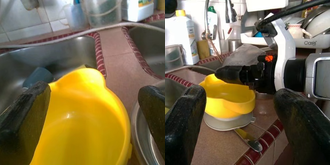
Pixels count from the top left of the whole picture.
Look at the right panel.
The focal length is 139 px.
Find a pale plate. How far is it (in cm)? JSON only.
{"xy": [227, 122], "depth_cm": 23.7}
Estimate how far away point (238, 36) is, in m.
0.824
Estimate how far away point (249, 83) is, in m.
0.207
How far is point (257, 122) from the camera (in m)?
0.242
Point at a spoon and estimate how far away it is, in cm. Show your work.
Pixel: (248, 138)
Edge pixels: (236, 128), (261, 150)
Size in pixels = √((261 - 236)² + (150 - 128)²) = 33 px
Real size ≈ 5.1 cm
Depth = focal length · real size / size in pixels = 139 · 5.1 / 33 = 21.5 cm
